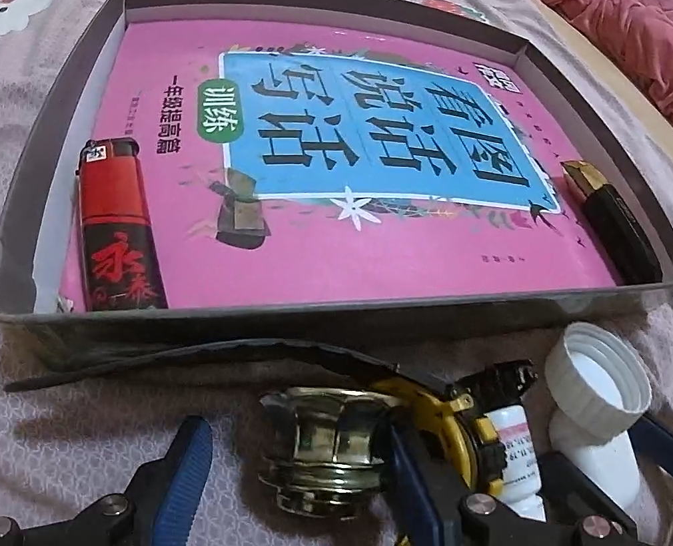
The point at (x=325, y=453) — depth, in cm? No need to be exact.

Approx. 10 cm

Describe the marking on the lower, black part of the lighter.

Red Chinese characters

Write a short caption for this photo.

A gripper holds a shiny brass-coloured piece in front of a shallow box containing a pink Chinese workbook cover and a red and black lighter.

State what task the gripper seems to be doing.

It seems to be picking up or moving a shiny brass-coloured object near the shallow box.

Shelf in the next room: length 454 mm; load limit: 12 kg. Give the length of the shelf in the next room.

The shelf in the next room is 454 mm long.

